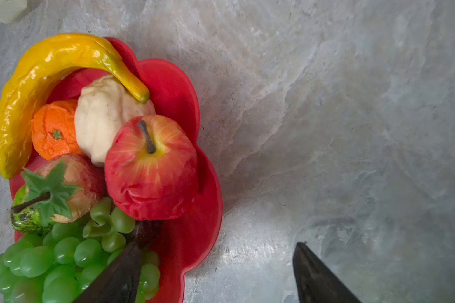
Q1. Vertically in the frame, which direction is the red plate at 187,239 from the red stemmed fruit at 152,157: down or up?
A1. down

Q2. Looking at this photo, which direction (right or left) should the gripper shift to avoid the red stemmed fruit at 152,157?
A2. right

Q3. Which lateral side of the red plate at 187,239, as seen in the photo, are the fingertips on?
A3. right

